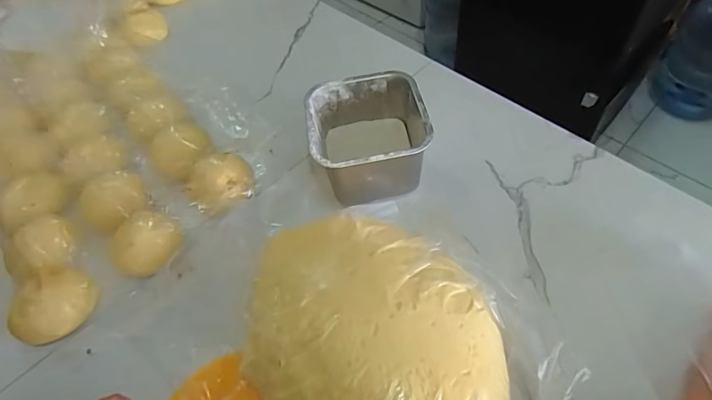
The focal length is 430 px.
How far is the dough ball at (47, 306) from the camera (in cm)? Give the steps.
Opposite edges: (10, 305), (96, 305)
Physical span ~ 7.9 cm
Span in the image = 96 - 10 = 86 px
Depth = focal length * physical span / span in the image = 430 * 7.9 / 86 = 39.5 cm
